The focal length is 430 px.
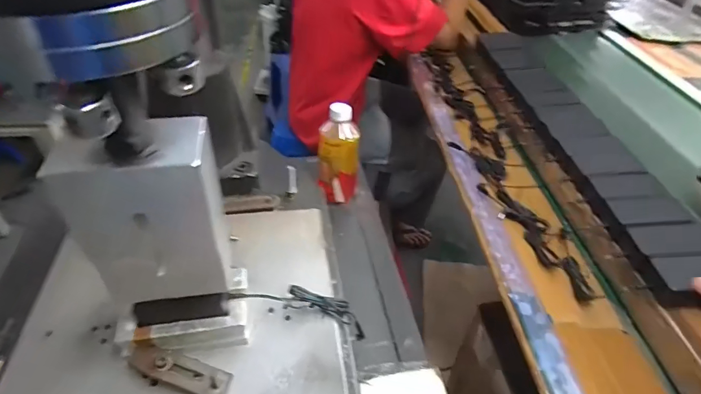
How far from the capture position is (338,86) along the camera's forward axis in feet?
3.641

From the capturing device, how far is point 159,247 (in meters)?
0.383

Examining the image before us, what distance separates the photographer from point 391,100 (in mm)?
1418

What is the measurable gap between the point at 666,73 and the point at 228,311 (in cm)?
117.3

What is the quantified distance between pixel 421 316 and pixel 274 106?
3.509 feet

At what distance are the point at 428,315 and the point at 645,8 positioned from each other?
4.025ft

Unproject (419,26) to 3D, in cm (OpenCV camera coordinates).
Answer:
(16.1, -39.6, 99.3)

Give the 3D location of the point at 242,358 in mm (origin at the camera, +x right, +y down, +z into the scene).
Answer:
(-120, 180, 474)

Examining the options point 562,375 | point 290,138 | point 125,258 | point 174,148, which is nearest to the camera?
point 174,148

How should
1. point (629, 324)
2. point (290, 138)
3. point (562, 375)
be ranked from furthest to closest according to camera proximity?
point (290, 138)
point (629, 324)
point (562, 375)

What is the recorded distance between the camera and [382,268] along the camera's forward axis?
69.4 centimetres

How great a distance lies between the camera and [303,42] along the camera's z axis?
1078 mm

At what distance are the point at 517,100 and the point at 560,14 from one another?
596 mm

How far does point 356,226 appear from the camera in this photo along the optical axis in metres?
0.743

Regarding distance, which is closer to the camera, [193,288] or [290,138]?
[193,288]

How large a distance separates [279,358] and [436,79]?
2.320ft

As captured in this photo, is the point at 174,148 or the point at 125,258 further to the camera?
the point at 125,258

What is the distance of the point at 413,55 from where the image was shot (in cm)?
105.1

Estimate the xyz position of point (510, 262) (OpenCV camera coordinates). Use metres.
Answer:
(0.226, 0.092, 0.602)

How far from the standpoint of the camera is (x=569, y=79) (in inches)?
40.33

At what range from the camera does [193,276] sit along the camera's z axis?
41.5 centimetres

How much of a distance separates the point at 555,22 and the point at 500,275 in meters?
0.957

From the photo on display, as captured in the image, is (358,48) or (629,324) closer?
(629,324)
